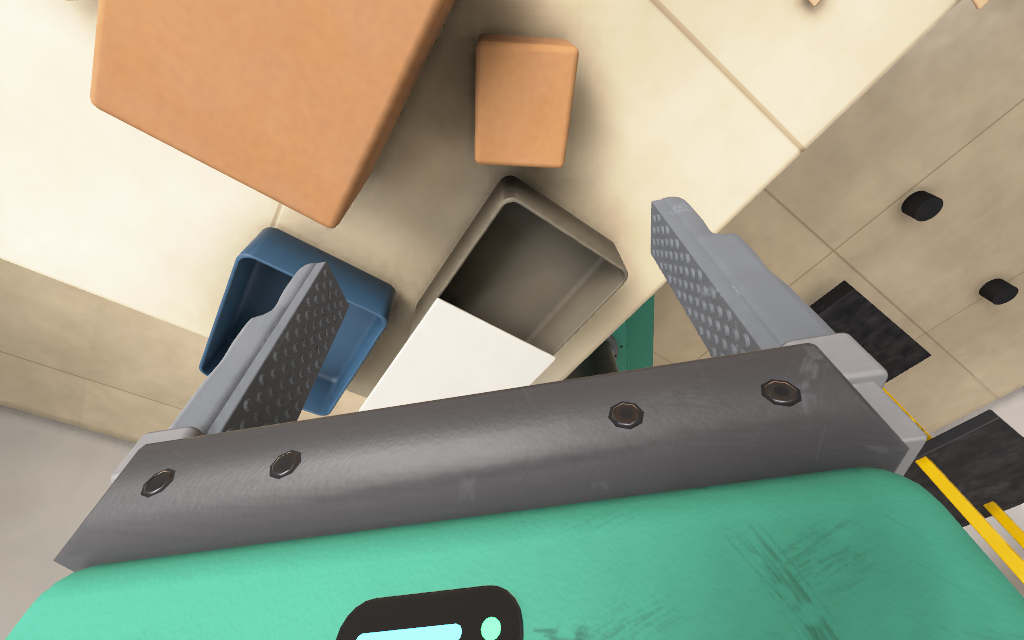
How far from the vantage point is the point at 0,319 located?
136.7cm

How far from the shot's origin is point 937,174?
1183 mm

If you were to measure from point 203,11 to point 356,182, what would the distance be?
0.096m

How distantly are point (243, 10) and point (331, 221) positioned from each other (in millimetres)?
105

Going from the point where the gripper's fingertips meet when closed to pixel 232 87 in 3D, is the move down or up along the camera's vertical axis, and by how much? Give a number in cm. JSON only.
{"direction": "up", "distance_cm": 9.5}

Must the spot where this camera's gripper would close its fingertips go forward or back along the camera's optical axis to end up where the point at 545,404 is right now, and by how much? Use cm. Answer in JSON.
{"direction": "back", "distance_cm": 8.7}

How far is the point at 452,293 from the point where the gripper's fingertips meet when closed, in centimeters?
25.6

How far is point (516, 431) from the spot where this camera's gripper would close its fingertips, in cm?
9.8

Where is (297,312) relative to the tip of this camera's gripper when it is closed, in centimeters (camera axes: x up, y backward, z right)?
(-2.0, 2.4, -5.5)

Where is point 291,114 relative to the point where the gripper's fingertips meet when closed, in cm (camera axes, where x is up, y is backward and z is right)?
(8.5, -7.4, -10.7)

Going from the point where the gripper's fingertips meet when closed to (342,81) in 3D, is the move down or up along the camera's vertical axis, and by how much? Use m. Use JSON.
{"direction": "up", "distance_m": 0.098}

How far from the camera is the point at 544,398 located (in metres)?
0.065

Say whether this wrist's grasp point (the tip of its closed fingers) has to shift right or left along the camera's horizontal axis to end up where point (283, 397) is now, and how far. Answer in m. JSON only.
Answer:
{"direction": "left", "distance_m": 0.052}

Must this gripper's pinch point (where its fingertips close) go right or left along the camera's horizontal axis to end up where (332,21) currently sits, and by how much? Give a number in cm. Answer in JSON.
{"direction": "left", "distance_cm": 7.6}

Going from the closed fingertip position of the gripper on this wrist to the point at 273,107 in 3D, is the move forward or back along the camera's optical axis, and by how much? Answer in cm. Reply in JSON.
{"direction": "forward", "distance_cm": 7.2}

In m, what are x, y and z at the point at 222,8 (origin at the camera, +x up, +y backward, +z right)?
(0.142, -0.197, -0.132)

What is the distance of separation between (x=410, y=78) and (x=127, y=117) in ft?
0.482

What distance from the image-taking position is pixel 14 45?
277 mm

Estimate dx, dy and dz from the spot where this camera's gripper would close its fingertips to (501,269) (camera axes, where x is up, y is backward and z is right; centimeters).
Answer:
(2.3, -23.7, -0.2)

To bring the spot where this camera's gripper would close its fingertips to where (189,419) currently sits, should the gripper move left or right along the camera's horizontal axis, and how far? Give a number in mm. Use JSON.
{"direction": "left", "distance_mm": 64}
